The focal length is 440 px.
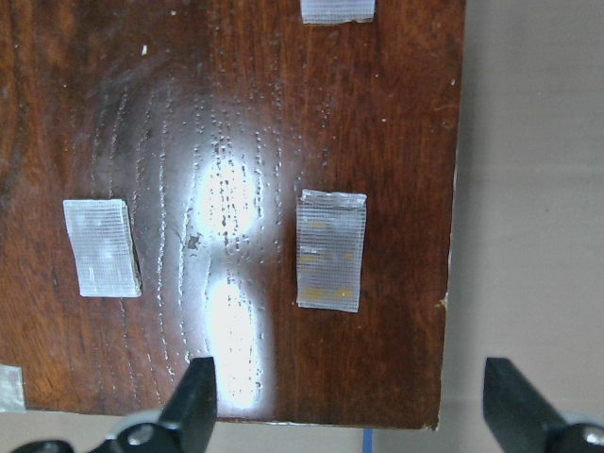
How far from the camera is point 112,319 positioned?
0.743 feet

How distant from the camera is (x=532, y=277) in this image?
0.40 m

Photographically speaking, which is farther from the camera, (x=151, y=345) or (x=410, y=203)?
(x=151, y=345)

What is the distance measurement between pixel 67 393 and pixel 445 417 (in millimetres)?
354

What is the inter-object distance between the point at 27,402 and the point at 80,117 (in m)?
0.16

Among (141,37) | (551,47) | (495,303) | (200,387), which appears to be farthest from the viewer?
(495,303)

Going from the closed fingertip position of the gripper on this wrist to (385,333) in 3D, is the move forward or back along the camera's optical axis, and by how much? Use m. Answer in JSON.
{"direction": "forward", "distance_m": 0.054}

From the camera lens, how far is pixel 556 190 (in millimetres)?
372

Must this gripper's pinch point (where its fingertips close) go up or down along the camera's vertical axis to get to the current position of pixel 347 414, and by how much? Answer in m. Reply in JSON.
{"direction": "down", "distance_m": 0.059}

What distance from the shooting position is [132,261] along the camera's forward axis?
215 mm

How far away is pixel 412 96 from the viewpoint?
0.610 feet

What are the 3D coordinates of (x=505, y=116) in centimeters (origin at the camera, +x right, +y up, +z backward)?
(16.0, 8.9, -36.0)

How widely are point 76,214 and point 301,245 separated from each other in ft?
0.36

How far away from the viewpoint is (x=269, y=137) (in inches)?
7.72

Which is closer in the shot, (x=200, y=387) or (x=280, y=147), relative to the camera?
(x=200, y=387)

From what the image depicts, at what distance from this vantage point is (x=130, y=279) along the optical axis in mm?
216

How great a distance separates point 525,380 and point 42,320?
22.7 centimetres

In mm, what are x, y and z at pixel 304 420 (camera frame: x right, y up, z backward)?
(-3, -102, -231)

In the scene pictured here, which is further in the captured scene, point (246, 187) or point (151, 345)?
point (151, 345)

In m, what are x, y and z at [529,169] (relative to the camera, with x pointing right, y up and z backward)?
(0.185, 0.047, -0.370)

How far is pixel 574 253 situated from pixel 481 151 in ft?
0.41

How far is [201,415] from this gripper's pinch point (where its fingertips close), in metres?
0.06

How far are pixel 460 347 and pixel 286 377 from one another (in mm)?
253

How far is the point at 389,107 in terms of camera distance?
0.19 metres

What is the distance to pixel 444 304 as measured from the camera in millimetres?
206

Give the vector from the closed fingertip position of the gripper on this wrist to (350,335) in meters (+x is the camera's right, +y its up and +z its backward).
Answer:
(0.008, -0.015, -0.056)

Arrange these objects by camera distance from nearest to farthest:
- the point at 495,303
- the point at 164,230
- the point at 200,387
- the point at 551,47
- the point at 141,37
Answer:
the point at 200,387 < the point at 141,37 < the point at 164,230 < the point at 551,47 < the point at 495,303
